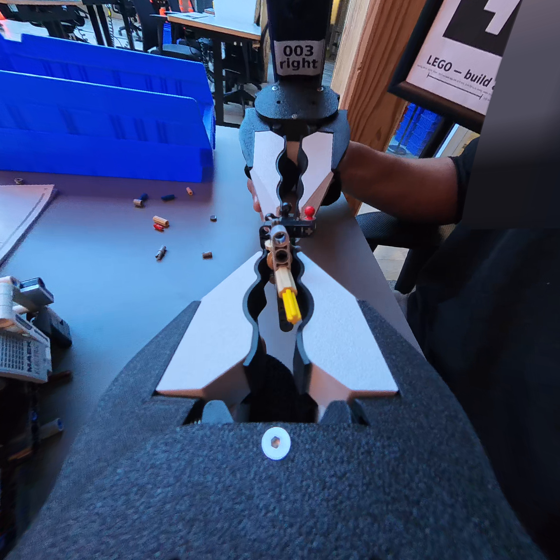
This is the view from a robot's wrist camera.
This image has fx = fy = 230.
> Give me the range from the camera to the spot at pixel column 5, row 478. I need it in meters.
0.105 meters.
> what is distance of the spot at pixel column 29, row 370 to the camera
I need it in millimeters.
116 millimeters.
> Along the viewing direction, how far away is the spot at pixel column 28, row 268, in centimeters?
20.4 centimeters.
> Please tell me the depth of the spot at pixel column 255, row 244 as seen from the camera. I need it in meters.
0.270 meters.
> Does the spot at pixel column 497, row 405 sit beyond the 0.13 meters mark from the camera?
Yes.
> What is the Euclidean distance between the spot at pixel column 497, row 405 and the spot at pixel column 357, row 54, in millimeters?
720 millimeters.
